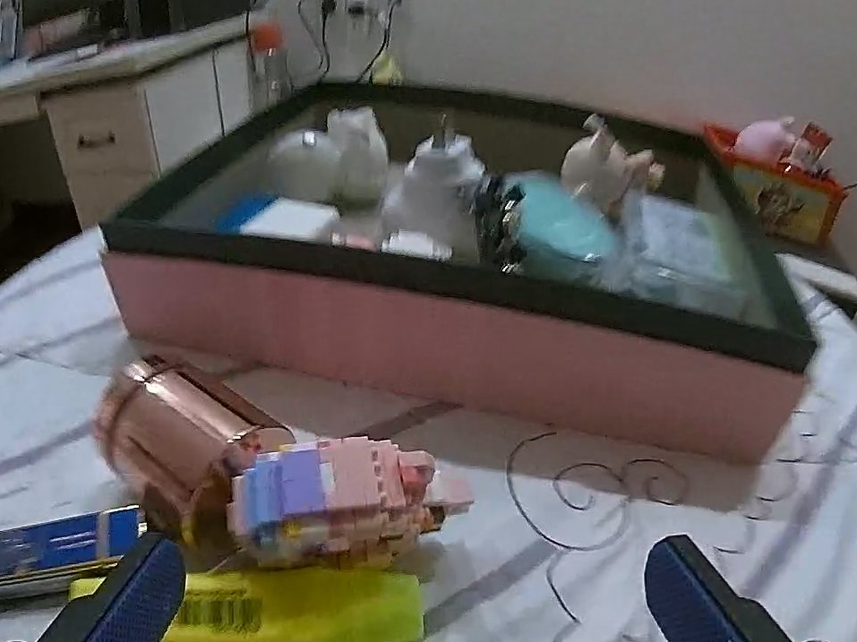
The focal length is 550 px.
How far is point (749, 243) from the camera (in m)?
0.21
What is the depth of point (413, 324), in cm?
18.2
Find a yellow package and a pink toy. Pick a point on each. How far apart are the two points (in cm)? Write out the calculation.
Yellow package: pixel (310, 616), depth ≈ 13.0 cm
Pink toy: pixel (355, 495), depth ≈ 12.1 cm
Gap in the image plane ≈ 3.7 cm
Depth gap = 13.0 - 12.1 = 0.9 cm
Distance = √(gap in the image plane² + depth gap²) = √(3.7² + 0.9²) = 3.8 cm
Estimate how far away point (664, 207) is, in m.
0.26
